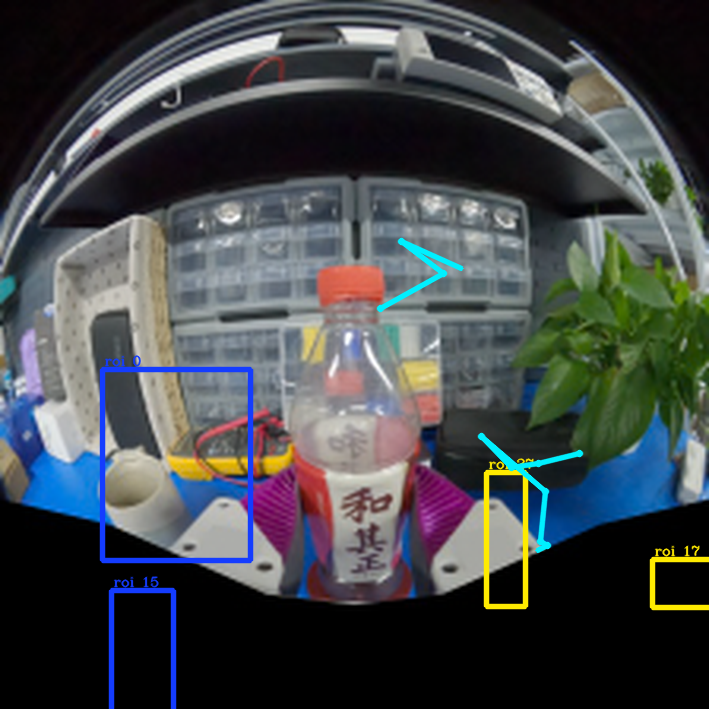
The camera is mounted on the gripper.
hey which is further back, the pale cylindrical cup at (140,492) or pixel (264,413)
The more distant is pixel (264,413).

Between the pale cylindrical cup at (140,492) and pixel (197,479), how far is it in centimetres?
About 13.1cm, straight-line.

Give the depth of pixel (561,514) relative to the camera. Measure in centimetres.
It's roughly 19.4cm from the lens.

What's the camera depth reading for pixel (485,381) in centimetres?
39.2cm.

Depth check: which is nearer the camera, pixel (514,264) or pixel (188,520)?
Pretty sure it's pixel (188,520).

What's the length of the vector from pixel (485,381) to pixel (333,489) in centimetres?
Around 36.1cm, point to point.

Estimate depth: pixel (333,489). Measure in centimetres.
About 9.7cm from the camera.

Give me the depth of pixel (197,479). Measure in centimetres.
I'd estimate 28.2cm.

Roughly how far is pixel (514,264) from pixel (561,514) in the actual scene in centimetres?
approx 35.5cm

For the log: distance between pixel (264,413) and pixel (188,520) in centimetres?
roughly 19.8cm

